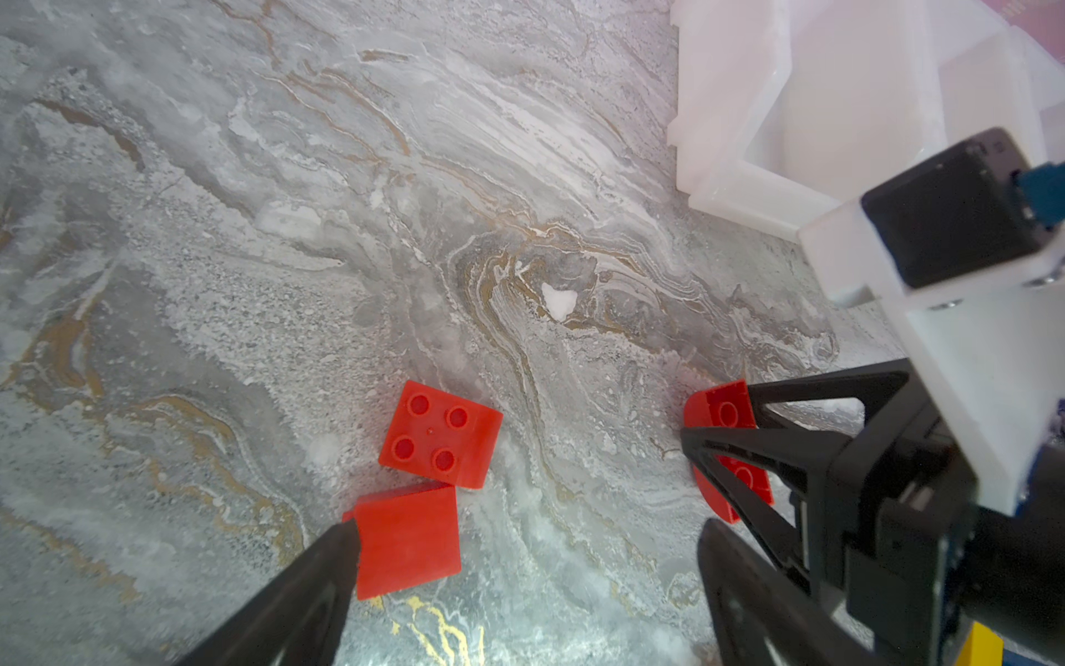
Identify whichever of the red lego seen at (719,408) and the small red square plastic brick seen at (441,435) lies farther from the camera.
Answer: The red lego
Estimate the actual length of the small red square plastic brick seen at (441,435). Answer in mm.
Answer: 46 mm
